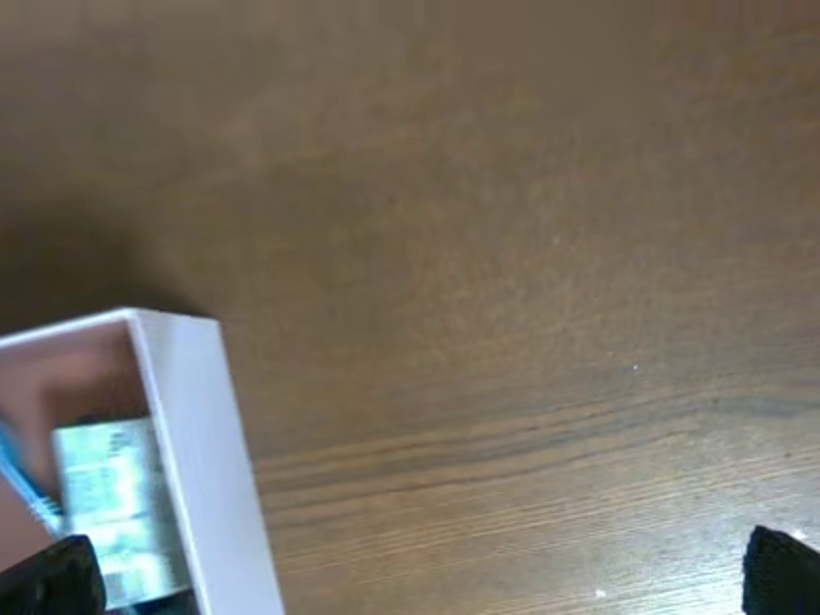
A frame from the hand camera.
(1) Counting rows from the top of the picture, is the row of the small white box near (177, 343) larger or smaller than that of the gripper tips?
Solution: Smaller
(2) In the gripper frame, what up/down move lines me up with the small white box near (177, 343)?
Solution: 37mm down
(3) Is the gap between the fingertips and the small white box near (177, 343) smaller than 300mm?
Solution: Yes
